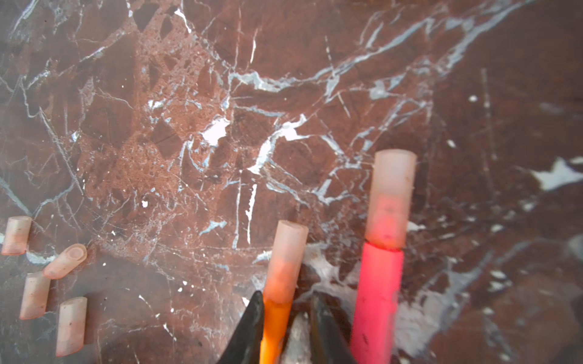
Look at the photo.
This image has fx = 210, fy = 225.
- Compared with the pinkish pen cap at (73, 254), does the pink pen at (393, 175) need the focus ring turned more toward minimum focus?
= yes
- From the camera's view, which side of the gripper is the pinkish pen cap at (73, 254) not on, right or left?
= right
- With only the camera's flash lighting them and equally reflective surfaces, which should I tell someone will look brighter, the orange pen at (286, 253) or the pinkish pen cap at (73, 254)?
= the orange pen
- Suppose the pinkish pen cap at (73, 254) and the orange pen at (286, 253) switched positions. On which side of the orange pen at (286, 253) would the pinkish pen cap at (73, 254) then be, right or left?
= right
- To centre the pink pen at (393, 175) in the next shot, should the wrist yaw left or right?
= right
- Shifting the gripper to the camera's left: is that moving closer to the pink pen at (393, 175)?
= no
